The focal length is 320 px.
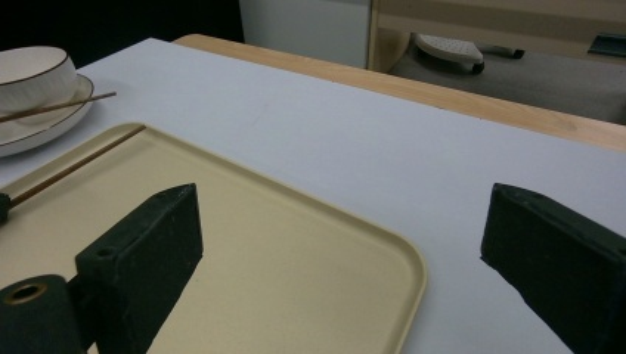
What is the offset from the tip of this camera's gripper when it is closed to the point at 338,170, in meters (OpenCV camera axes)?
(0.017, -0.013, 0.209)

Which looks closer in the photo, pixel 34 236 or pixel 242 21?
pixel 34 236

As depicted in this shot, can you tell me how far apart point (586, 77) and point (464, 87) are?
2.095 ft

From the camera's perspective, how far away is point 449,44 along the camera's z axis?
1704 millimetres

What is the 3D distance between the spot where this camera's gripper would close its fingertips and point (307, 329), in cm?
13.5

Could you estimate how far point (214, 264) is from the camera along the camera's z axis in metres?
0.247

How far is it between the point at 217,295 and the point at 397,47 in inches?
70.21

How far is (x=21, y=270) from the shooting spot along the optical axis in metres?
0.249

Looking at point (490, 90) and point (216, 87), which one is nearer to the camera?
point (216, 87)

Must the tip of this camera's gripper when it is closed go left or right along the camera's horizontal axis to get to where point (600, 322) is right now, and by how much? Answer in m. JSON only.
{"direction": "right", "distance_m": 0.047}

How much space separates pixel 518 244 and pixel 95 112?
490 millimetres

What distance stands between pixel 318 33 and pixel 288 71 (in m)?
1.131

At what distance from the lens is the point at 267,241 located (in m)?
0.260

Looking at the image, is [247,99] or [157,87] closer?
[247,99]

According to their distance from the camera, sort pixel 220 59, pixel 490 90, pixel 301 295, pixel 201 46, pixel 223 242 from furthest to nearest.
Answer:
pixel 490 90
pixel 201 46
pixel 220 59
pixel 223 242
pixel 301 295

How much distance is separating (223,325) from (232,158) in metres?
0.177

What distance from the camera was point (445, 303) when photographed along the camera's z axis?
0.722ft

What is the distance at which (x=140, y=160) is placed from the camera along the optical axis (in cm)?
34.2

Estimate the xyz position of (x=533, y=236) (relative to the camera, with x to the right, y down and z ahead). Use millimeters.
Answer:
(54, 15, 77)

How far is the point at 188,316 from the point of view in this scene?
21.8 centimetres

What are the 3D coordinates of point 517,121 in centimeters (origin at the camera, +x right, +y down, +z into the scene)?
(25.5, -6.8, 39.6)

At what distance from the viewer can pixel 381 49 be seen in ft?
4.971

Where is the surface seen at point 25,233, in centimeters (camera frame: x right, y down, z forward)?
(-24.7, 4.9, 27.5)

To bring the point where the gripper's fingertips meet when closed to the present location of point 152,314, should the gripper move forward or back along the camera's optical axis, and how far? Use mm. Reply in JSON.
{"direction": "back", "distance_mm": 45}

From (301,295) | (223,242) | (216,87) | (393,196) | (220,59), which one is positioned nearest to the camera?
(301,295)

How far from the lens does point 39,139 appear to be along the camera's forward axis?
34.5 centimetres

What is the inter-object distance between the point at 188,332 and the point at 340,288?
0.348ft
